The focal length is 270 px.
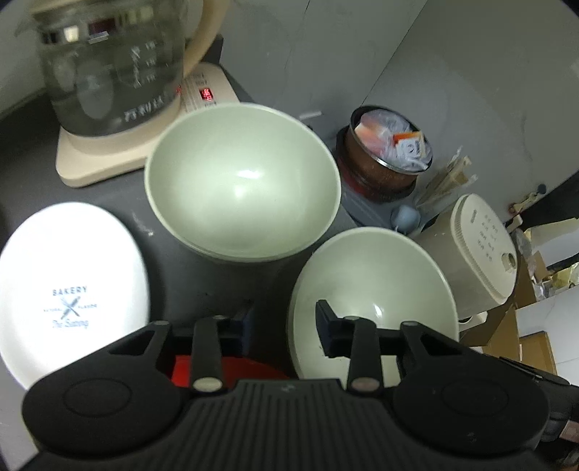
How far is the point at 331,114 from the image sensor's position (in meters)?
0.748

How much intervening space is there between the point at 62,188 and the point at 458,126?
2.701 ft

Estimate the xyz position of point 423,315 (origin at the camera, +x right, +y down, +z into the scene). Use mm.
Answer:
(121, 66, 211)

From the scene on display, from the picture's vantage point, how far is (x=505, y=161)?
0.494 metres

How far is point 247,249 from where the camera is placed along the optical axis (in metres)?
0.244

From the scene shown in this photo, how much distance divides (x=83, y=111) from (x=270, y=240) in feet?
0.695

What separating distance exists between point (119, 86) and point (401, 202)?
66.2cm

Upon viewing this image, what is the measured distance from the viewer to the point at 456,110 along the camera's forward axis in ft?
1.798

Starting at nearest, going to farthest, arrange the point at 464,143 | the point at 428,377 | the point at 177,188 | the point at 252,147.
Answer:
the point at 428,377
the point at 177,188
the point at 252,147
the point at 464,143

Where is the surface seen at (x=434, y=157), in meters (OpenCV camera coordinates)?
(0.425, -0.241, 0.667)

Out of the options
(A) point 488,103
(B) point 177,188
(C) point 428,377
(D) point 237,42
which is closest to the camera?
(C) point 428,377

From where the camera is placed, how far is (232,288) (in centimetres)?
22.8

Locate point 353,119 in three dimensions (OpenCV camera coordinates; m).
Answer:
(0.154, -0.283, 0.570)

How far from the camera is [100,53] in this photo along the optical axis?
12.2 centimetres

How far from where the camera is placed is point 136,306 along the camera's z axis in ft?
0.569

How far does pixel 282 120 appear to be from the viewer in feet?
0.742

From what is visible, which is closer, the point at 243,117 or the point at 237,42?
the point at 243,117

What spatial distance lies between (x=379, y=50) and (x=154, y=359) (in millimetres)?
792

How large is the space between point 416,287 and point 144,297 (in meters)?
0.221

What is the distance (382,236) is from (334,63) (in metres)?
0.538

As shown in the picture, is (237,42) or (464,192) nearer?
(237,42)

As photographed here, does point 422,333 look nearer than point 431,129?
Yes

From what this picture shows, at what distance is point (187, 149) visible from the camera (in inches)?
8.35
